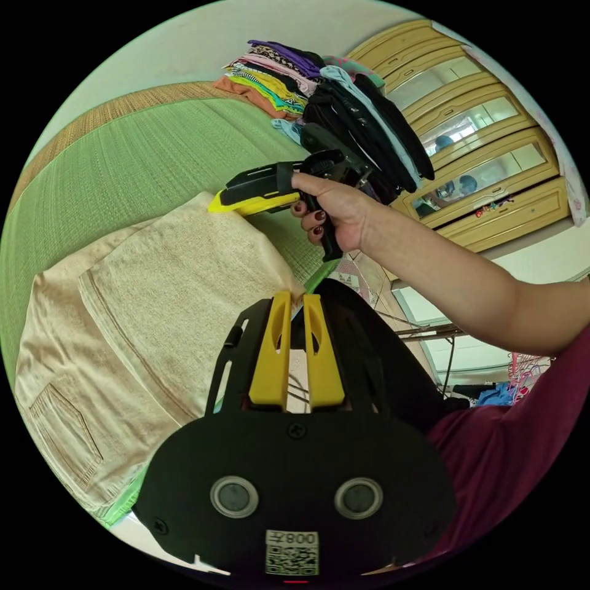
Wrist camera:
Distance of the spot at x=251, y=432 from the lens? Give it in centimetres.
4.7 centimetres

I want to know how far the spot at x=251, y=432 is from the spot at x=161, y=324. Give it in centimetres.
34.7 centimetres

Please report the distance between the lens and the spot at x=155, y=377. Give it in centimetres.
25.0 centimetres

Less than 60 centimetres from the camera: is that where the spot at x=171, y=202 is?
Yes

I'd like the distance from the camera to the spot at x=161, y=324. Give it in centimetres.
28.0 centimetres

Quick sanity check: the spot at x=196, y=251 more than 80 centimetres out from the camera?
No

